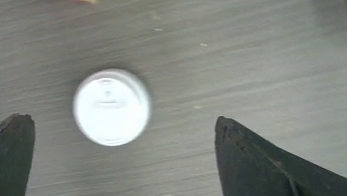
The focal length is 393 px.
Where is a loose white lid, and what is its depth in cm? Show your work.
Position in the image: (110, 107)
Edge pixels: (73, 107), (150, 107)
Size in pixels = 150 - 73 = 77 px
True size ≈ 9.2 cm
Distance from the camera = focal length * true size / size in pixels = 393 * 9.2 / 77 = 47.0 cm
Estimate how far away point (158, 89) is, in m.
0.47
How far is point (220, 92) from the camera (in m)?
0.46
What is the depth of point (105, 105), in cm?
45.6
